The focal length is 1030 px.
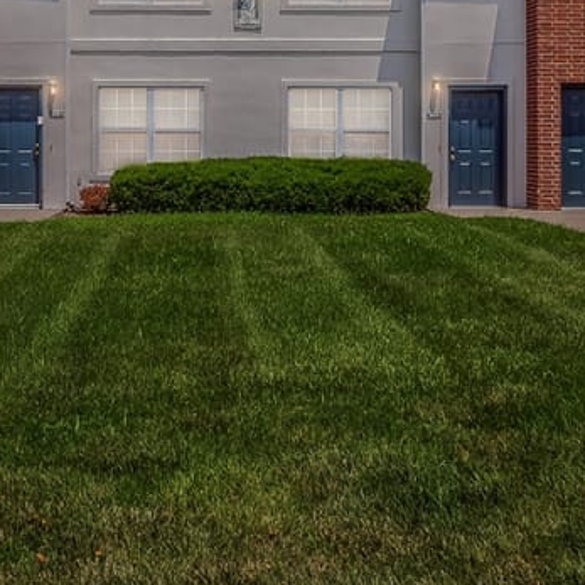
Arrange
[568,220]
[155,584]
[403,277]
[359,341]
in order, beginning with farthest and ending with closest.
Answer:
1. [568,220]
2. [403,277]
3. [359,341]
4. [155,584]

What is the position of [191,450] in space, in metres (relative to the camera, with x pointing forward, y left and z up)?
(5.40, 0.53, -0.80)

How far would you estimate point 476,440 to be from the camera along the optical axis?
5680 millimetres

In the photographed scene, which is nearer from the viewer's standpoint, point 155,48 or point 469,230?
point 469,230

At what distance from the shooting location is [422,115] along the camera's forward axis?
783 inches

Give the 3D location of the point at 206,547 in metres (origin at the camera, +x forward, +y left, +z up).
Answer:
(4.24, 0.35, -0.99)

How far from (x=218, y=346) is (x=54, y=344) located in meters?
1.23

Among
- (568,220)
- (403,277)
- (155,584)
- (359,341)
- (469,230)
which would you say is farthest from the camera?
(568,220)

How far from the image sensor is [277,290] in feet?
33.3

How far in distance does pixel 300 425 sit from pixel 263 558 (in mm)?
1776

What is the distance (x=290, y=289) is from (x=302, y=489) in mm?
5405

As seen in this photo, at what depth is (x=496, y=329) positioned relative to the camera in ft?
27.8

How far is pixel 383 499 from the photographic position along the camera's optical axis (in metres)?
4.81

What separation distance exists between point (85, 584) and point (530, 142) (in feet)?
56.8

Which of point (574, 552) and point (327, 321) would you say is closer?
point (574, 552)

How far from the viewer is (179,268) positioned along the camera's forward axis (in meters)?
11.4

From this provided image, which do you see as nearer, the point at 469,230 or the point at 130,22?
the point at 469,230

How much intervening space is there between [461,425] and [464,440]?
0.28 m

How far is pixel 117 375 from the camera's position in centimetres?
689

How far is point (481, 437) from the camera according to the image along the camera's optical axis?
5.73 meters

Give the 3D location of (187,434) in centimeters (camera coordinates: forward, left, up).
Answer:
(570, 57, -76)

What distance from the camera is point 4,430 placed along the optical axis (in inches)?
224

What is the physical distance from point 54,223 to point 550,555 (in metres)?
12.5
